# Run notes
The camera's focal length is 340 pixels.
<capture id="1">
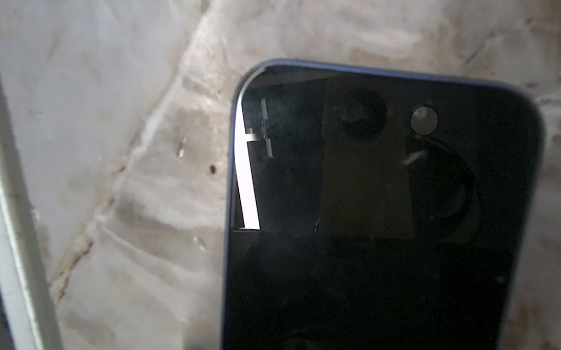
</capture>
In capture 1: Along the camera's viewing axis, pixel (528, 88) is 0.08 m out.
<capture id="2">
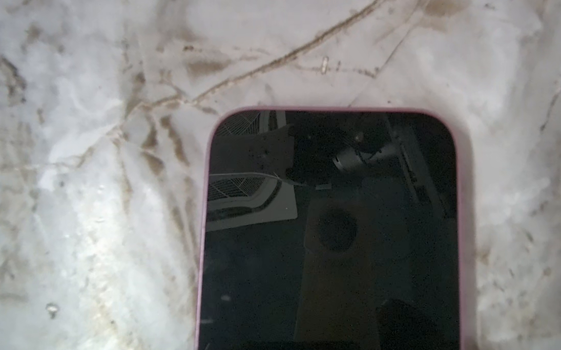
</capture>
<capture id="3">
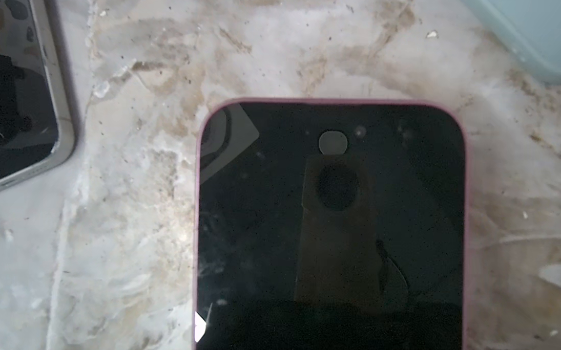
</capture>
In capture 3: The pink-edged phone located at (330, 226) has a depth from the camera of 0.09 m.
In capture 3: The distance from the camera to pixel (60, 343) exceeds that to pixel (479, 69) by 0.04 m.
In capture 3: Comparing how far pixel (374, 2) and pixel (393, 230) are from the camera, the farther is pixel (374, 2).
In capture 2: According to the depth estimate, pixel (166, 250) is 0.11 m from the camera.
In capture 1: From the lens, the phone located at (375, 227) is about 0.08 m away.
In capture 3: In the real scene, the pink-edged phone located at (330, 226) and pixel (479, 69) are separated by 0.09 m, point to point.
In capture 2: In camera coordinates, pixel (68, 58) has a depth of 0.12 m.
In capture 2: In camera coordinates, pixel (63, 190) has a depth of 0.12 m.
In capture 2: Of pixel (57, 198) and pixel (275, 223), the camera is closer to pixel (275, 223).
